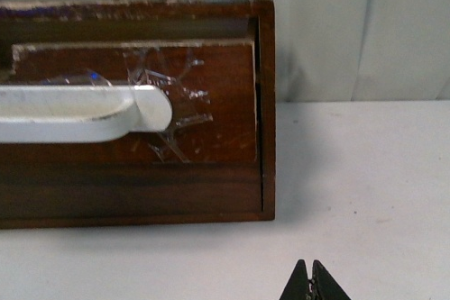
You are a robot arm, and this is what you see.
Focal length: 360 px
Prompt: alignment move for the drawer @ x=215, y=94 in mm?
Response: 43 millimetres to the left, 6 millimetres up

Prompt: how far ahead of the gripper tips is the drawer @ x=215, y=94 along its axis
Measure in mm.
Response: 155 millimetres

